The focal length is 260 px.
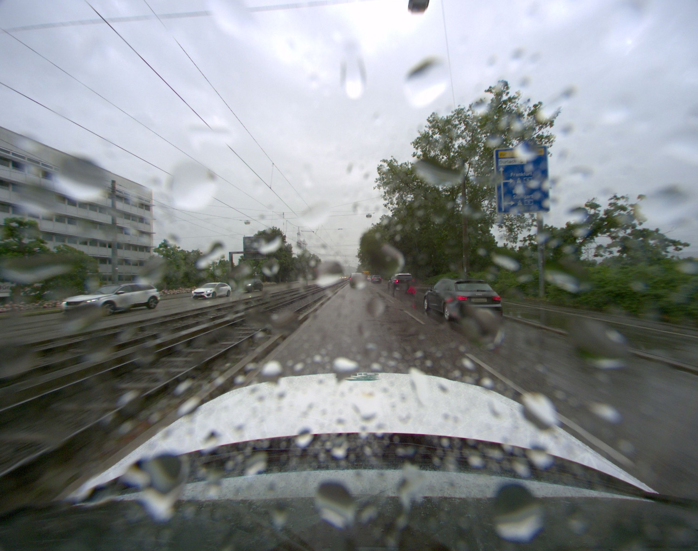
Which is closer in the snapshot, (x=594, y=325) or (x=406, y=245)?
(x=594, y=325)

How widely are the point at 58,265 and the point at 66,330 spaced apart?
17.9 metres

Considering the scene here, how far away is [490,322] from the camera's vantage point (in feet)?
25.1

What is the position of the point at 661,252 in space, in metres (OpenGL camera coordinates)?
(18.89, 1.31, -16.04)

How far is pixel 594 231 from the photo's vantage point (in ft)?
60.0

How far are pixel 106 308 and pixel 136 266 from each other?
2378 inches

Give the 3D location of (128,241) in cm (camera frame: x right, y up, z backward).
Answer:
(-5070, 728, -5873)

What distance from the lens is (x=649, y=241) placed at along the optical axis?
18740 mm

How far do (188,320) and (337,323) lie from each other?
6.83m

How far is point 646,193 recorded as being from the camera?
17.9 meters

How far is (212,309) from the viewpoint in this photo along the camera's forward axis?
43.8 ft

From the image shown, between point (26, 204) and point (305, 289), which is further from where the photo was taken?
point (26, 204)

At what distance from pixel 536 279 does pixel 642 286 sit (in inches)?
224

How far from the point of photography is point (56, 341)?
7.37 m

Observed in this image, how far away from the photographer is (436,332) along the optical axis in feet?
22.1

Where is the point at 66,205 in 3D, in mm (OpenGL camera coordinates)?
(-51058, 12009, -46389)

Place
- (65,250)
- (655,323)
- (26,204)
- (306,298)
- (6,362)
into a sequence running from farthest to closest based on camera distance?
(26,204), (65,250), (306,298), (655,323), (6,362)

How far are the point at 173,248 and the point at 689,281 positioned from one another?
3986 centimetres

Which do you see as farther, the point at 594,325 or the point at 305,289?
the point at 305,289

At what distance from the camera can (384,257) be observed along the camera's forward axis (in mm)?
71953

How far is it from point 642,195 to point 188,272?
6930 cm

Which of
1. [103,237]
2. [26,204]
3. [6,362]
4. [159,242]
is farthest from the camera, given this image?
[103,237]

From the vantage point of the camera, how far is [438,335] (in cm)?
643
